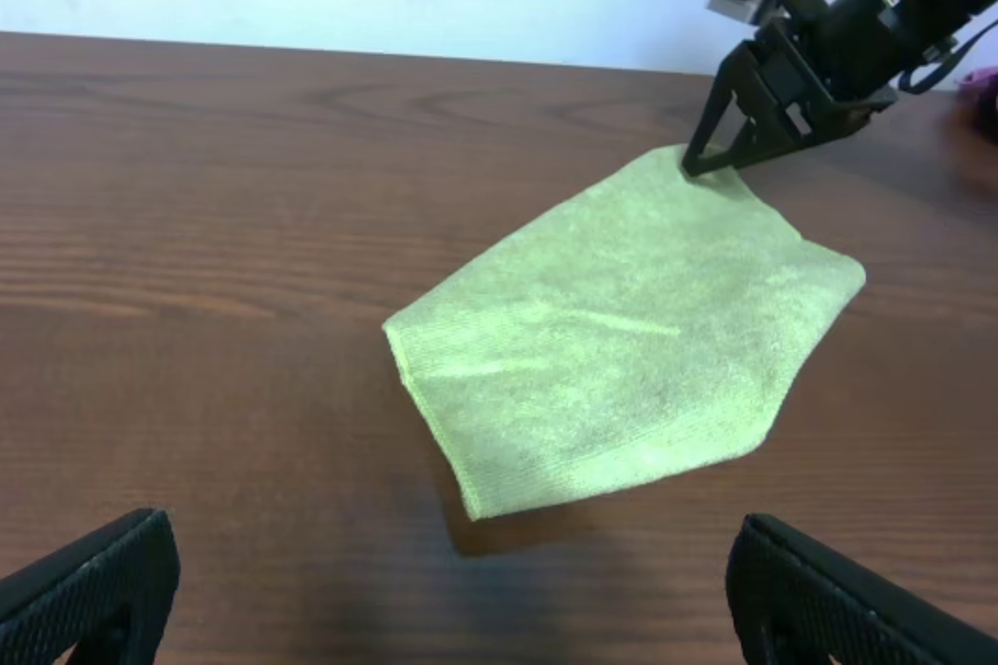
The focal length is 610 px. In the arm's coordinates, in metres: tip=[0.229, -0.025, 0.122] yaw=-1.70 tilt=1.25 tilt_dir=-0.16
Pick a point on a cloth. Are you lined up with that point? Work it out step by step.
Cloth: at (602, 351)
Where the gripper would land if lowered vertically: below the image
Gap right in the image ≈ 0.093 m
Gap up in the image ≈ 0.171 m
Image right, in the arm's axes = (cos(yaw), sin(yaw)) = (cos(-1.70), sin(-1.70)) = (-0.129, -0.992)
Image up, in the arm's axes = (-sin(yaw), cos(yaw)) = (0.992, -0.129)
Move = gap right × image right + gap up × image up = 0.093 × (-0.129, -0.992) + 0.171 × (0.992, -0.129) = (0.158, -0.114) m
New position = tip + move = (0.229, -0.025) + (0.158, -0.114) = (0.387, -0.139) m
Length of the move = √(0.158² + (-0.114)²) = 0.195 m
Lined up (within 0.02 m)? 0.195 ≥ 0.02, so no
